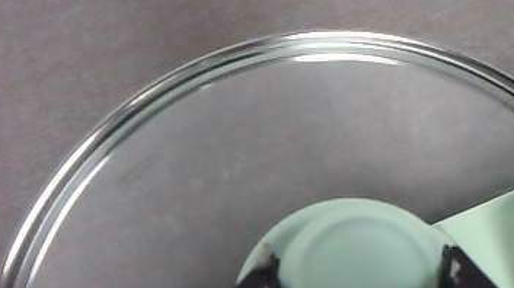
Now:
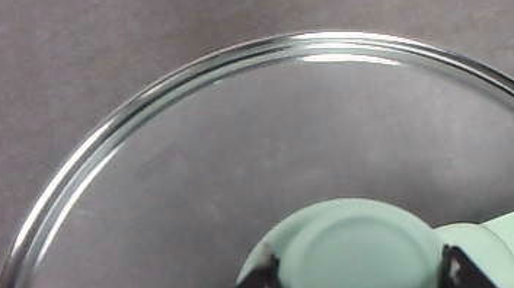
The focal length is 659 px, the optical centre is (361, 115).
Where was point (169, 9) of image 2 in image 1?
[123, 22]
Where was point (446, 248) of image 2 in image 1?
on the gripper
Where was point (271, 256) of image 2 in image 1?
on the gripper
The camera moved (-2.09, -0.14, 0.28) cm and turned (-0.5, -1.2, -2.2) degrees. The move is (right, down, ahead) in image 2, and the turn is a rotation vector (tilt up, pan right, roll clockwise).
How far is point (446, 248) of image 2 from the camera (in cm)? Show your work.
Same point in image 1: it moves with the camera, so can't triangulate
Depth ≈ 11.9 cm
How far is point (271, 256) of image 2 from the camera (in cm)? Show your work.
Same point in image 1: it moves with the camera, so can't triangulate
Depth ≈ 11.7 cm
